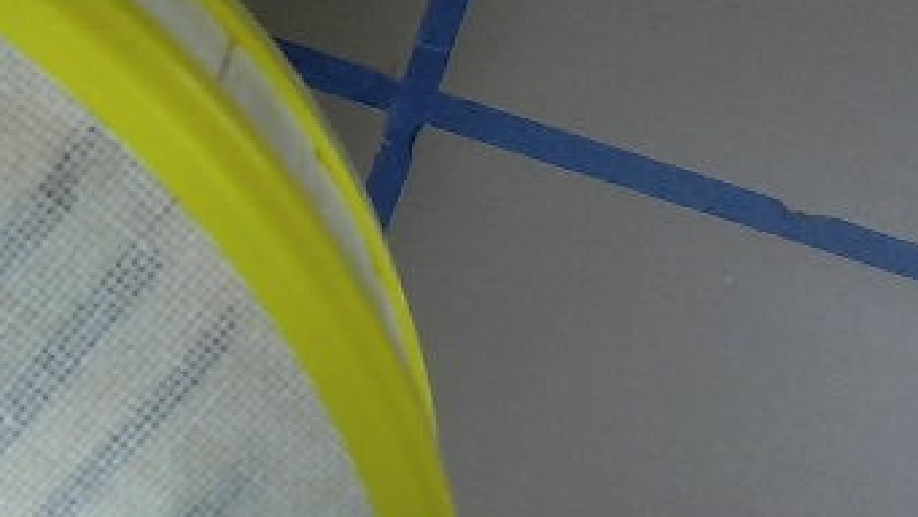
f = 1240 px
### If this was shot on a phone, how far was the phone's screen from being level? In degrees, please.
22

